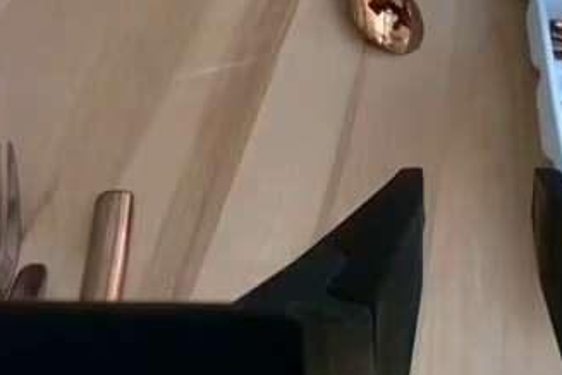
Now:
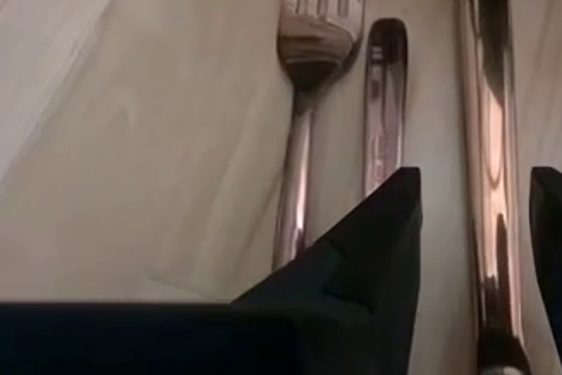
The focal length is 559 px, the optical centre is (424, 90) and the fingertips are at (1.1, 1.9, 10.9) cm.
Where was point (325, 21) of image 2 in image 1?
out of view
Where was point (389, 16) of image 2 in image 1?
[35, 262]
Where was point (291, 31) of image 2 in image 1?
out of view
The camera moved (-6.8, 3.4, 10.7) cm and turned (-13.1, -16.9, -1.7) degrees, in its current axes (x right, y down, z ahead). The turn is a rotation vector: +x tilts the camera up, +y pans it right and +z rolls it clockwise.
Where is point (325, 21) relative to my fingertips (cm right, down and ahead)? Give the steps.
In image 1: out of view, so can't triangulate
Depth ≈ 15.2 cm
Right of the camera = (x − centre x) × depth / focal length = (325 − 424) × 15.2 / 559 = -2.7 cm
Down from the camera = (y − centre y) × depth / focal length = (21 − 90) × 15.2 / 559 = -1.9 cm
From the fingertips = (right, down, depth) − fingertips = (-2.7, -1.9, 15.2) − (1.1, 1.9, 10.9) = (-3.8, -3.8, 4.3) cm
Between the fingers? no
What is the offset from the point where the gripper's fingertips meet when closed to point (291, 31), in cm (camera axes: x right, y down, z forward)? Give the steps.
In image 1: out of view, so can't triangulate
Depth ≈ 15.1 cm
Right of the camera = (x − centre x) × depth / focal length = (291 − 424) × 15.1 / 559 = -3.6 cm
Down from the camera = (y − centre y) × depth / focal length = (31 − 90) × 15.1 / 559 = -1.6 cm
From the fingertips = (right, down, depth) − fingertips = (-3.6, -1.6, 15.1) − (1.1, 1.9, 10.9) = (-4.7, -3.5, 4.2) cm
Between the fingers? no
